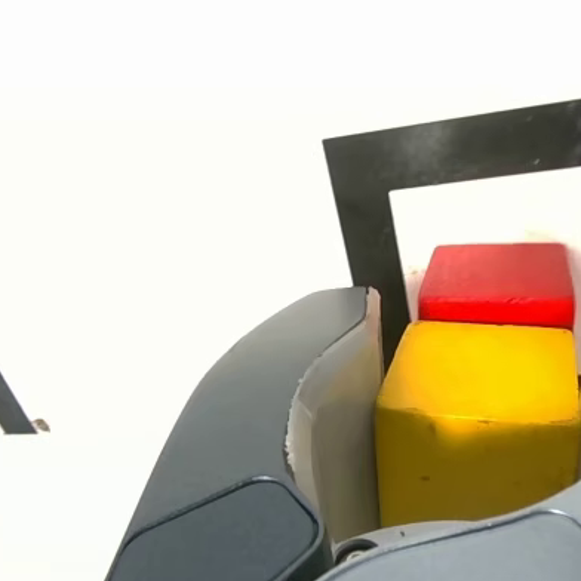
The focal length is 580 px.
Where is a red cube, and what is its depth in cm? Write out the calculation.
Pixel: (519, 285)
Endpoints: (421, 286), (572, 286)
Apparent span = 572 - 421 = 151 px
Physical span ~ 3.7 cm
Depth = focal length * physical span / apparent span = 580 * 3.7 / 151 = 14.2 cm
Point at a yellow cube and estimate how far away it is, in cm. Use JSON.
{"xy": [479, 400], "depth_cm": 11.3}
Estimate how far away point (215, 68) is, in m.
0.169
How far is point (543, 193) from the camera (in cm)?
16.7
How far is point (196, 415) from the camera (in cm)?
8.7
